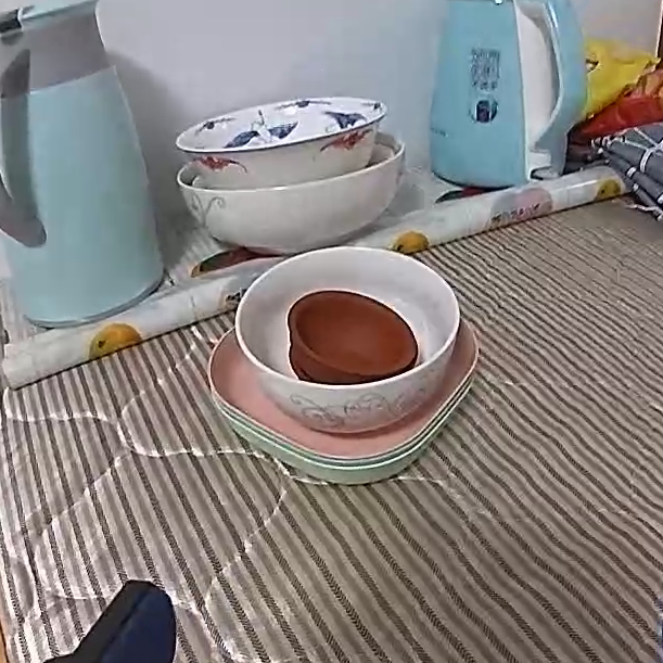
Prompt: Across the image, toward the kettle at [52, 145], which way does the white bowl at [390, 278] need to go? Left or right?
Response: Left.

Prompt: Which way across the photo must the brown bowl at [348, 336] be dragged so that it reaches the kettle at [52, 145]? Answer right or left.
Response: Left.

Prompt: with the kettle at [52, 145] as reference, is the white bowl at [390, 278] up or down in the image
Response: Down.

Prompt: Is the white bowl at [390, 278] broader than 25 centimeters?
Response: No.

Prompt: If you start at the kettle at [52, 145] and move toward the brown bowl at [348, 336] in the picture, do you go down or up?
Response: Down.

